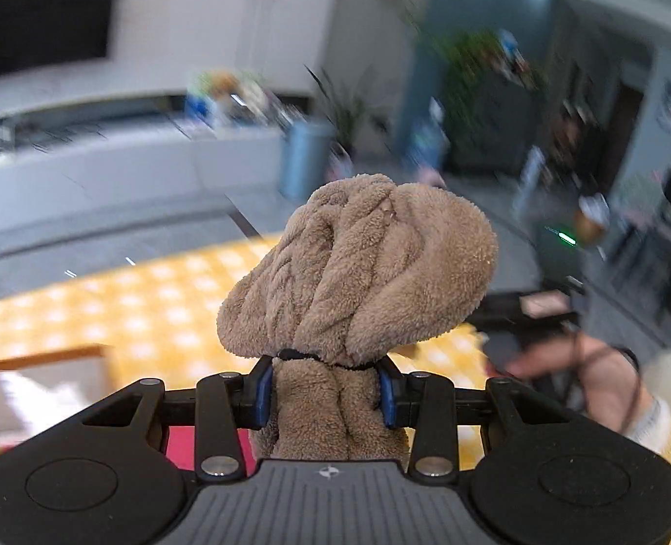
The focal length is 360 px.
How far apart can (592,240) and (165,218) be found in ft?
8.600

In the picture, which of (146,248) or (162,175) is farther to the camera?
(162,175)

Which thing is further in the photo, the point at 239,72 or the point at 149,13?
the point at 239,72

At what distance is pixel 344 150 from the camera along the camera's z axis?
194.1 centimetres

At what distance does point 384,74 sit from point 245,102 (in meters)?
1.004

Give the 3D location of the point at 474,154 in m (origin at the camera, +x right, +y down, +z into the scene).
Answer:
(1.123, -0.946, 2.691)

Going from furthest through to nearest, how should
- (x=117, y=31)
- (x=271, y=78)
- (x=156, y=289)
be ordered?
(x=271, y=78) → (x=117, y=31) → (x=156, y=289)

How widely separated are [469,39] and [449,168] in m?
1.062

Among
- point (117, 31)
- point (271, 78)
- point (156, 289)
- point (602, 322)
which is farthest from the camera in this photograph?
point (271, 78)

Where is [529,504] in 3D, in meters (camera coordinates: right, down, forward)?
(0.032, 0.038, 0.045)

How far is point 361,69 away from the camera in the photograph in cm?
201.7

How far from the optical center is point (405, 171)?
251.6cm

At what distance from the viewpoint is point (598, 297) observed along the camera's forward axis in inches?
65.47

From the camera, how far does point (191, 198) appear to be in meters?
1.602

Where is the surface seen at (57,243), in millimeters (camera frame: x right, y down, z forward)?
(-1078, -112, 1117)

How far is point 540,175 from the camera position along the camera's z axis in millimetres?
3458

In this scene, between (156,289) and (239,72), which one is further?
(239,72)

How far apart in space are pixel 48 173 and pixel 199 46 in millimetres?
917

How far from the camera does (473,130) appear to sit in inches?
99.17

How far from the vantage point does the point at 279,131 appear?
1.729m

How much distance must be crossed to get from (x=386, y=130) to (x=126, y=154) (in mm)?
1736

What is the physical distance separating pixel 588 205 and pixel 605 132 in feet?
10.833

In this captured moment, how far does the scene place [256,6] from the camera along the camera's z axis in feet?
4.747
